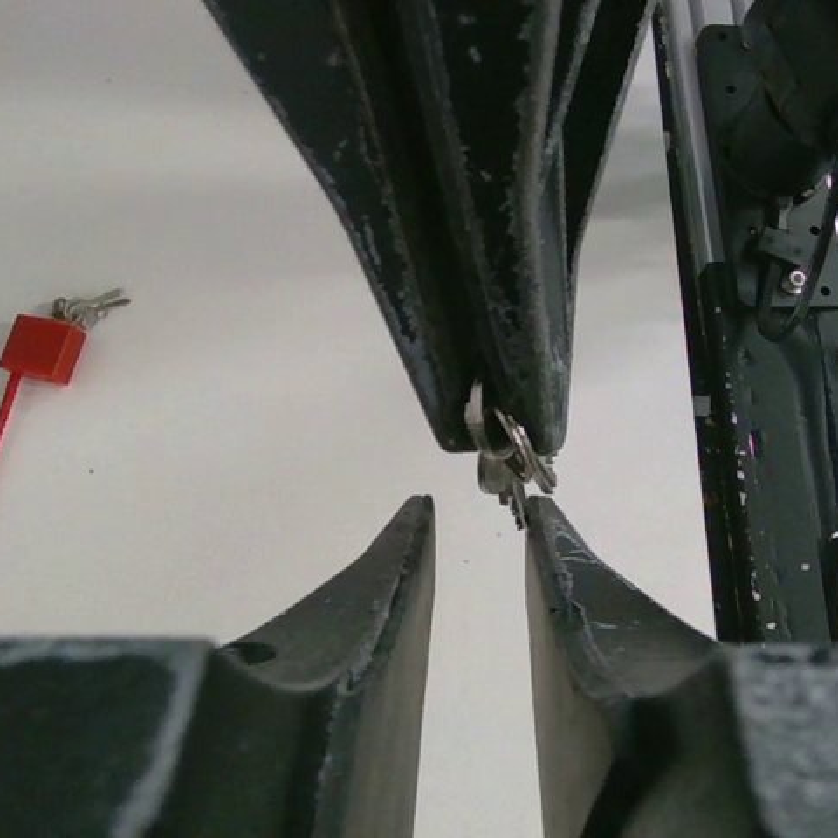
Q: To keep the red padlock in the shot while discarding one half, right or left, which half goes?
A: right
Q: To put the red padlock on the opposite side of the key at (508,468) in the camera's view, should it be moved left or right?
A: right
Q: If depth is the z coordinate along the optical axis, pointing away from the lens, is the depth of the red padlock higher than that of the key at (508,468)?
A: yes
Q: Assuming they are the same real size, which would fill less of this camera's frame, the red padlock or the key at (508,468)?
A: the red padlock
